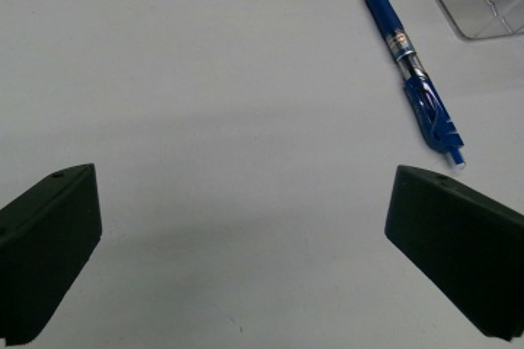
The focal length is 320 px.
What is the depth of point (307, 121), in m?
0.179
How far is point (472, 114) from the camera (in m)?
0.197
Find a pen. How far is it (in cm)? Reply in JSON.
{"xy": [417, 80], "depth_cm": 19.1}
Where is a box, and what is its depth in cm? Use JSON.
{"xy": [489, 18], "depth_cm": 23.1}
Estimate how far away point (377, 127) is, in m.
0.184
